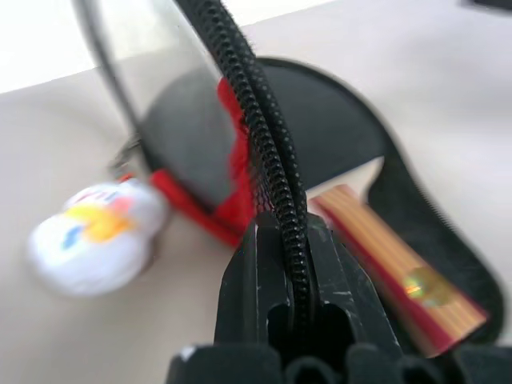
- narrower than 100 mm, the small white-yellow ball? Format: JSON
- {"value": true}
